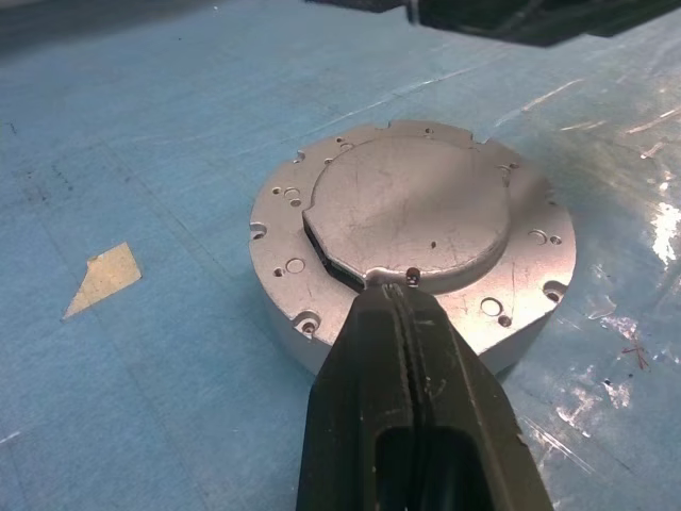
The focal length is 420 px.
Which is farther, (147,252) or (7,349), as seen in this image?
(147,252)

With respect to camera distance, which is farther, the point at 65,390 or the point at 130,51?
the point at 130,51

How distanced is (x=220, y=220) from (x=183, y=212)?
20mm

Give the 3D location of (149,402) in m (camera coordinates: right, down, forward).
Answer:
(-0.060, 0.045, 0.129)

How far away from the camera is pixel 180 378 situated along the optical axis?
0.13 metres

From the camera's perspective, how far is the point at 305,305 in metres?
0.12

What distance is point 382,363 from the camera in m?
0.07

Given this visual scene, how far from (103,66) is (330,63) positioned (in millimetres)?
176

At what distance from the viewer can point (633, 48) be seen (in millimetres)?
300

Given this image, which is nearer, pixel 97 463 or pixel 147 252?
pixel 97 463

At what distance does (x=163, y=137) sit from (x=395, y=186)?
0.17 metres

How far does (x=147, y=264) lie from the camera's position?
0.17 metres

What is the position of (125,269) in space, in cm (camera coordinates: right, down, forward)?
(-8.7, 0.5, 16.8)

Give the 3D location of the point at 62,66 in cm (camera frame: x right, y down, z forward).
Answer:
(-21.9, -15.1, 32.3)

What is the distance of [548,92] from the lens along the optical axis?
25.8 cm

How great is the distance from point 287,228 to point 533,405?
91 mm

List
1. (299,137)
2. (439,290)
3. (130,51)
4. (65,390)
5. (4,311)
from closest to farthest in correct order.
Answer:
(439,290) → (65,390) → (4,311) → (299,137) → (130,51)

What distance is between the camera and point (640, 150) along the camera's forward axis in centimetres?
21.1

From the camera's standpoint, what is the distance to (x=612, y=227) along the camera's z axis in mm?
173

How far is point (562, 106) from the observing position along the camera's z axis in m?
0.24

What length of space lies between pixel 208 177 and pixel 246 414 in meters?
0.13

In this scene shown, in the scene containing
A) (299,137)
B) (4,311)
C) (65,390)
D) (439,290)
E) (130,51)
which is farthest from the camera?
(130,51)

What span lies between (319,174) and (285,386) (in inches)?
2.80
